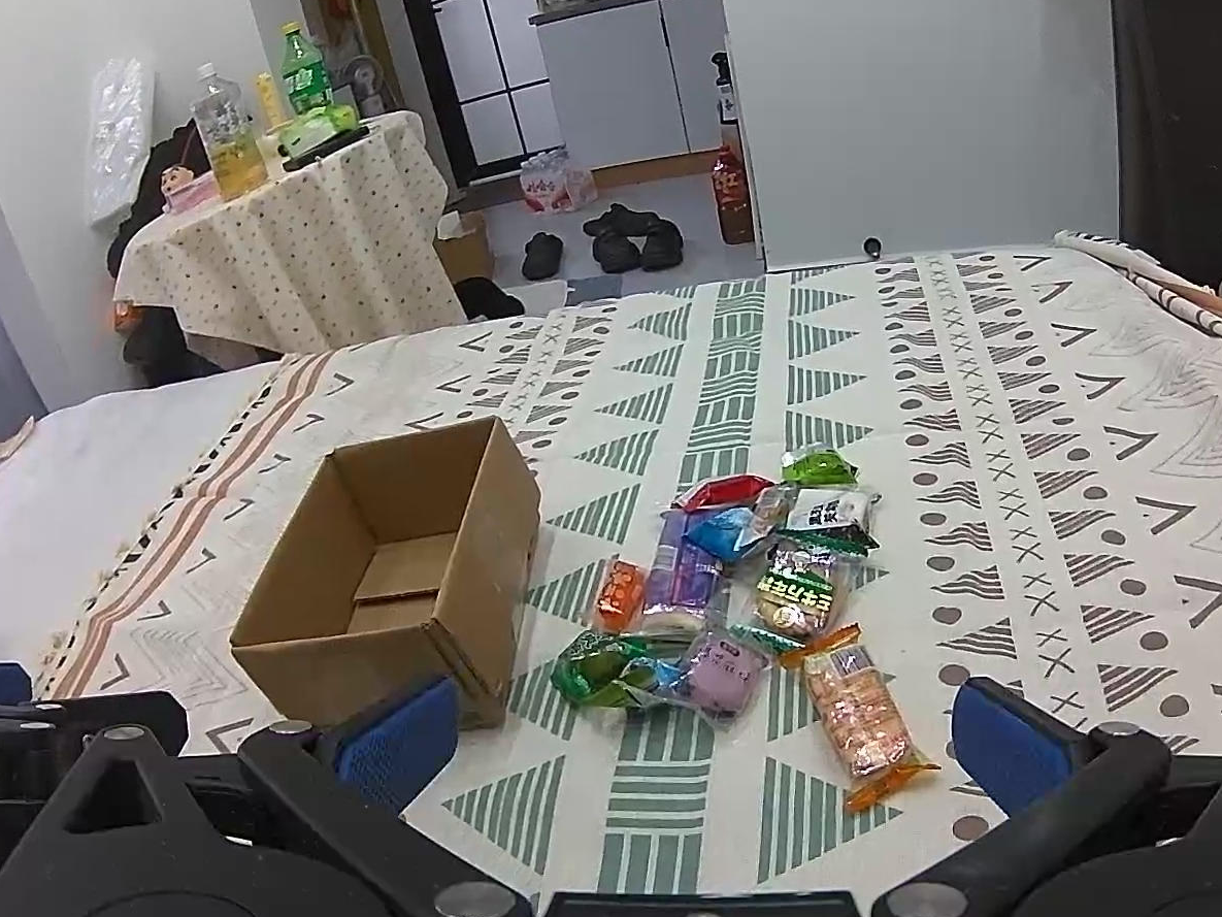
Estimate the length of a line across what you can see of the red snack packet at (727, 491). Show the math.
Real size ≈ 6.5 cm
Edges: (678, 498), (769, 487)
Size in pixels = √((769 − 678)² + (498 − 487)²) = 92 px
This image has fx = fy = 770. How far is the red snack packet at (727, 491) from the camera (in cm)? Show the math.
Depth = focal length × real size / size in pixels = 770 × 6.5 / 92 = 54.4 cm
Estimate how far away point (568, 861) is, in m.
0.368
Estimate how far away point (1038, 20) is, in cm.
136.2
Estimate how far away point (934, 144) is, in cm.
160.9
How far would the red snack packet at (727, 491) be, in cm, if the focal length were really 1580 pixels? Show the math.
Depth = focal length × real size / size in pixels = 1580 × 6.5 / 92 = 111.6 cm
